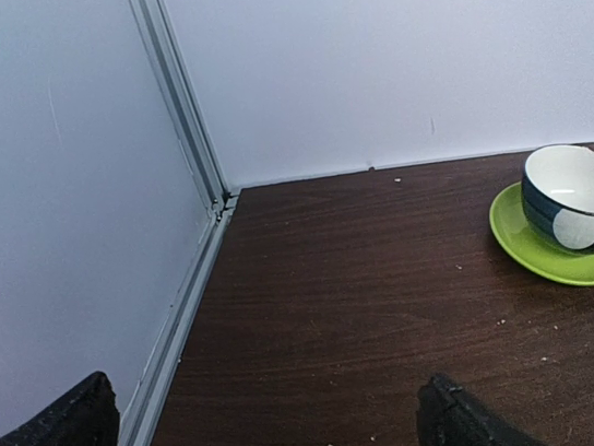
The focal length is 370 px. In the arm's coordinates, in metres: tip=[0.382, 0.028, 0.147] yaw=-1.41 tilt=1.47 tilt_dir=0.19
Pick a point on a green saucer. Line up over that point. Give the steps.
Green saucer: at (573, 269)
Going straight down, the gripper lands: below the image
Offset right in the image ≈ 0.231 m
Offset up in the image ≈ 0.120 m
Image right, in the arm's axes = (cos(yaw), sin(yaw)) = (cos(-1.41), sin(-1.41)) = (0.160, -0.987)
Image up, in the arm's axes = (-sin(yaw), cos(yaw)) = (0.987, 0.160)
Move = offset right * image right + offset up * image up = 0.231 * (0.160, -0.987) + 0.120 * (0.987, 0.160) = (0.155, -0.209) m
Goal = tip + move = (0.382, 0.028) + (0.155, -0.209) = (0.537, -0.181) m
Length of the move = sqrt(0.155^2 + (-0.209)^2) = 0.260 m
Lined up before moving (within 0.02 m)? 0.260 >= 0.02, so no
